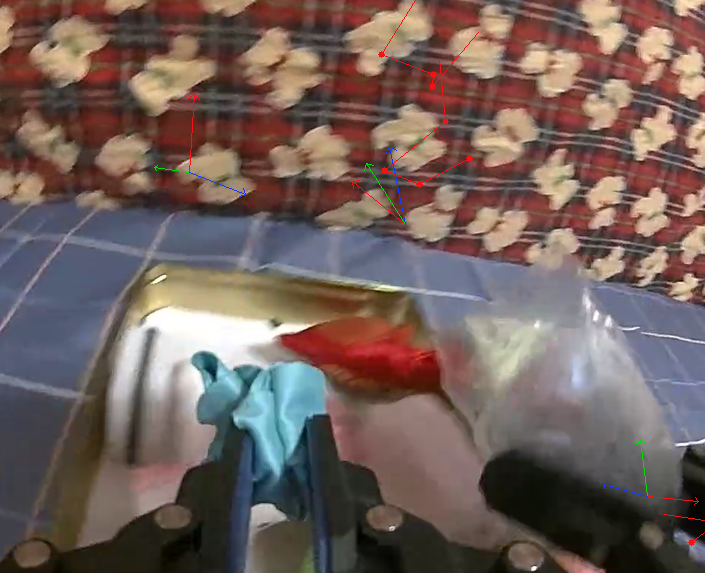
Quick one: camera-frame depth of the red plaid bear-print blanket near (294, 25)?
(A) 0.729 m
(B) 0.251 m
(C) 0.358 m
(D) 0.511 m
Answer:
(C) 0.358 m
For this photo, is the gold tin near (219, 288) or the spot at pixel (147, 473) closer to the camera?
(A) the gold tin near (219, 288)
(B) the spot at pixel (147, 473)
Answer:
(B) the spot at pixel (147, 473)
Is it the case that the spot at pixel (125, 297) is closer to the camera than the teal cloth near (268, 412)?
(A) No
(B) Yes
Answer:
(A) No
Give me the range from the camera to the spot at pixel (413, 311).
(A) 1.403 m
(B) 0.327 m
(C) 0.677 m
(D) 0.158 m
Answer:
(B) 0.327 m
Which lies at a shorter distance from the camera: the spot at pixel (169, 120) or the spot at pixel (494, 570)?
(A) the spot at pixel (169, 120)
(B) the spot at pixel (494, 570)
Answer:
(B) the spot at pixel (494, 570)
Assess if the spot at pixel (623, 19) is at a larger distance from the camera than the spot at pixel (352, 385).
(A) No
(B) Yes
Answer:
(B) Yes
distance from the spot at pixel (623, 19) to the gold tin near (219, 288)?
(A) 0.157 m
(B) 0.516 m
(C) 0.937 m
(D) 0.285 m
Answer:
(B) 0.516 m
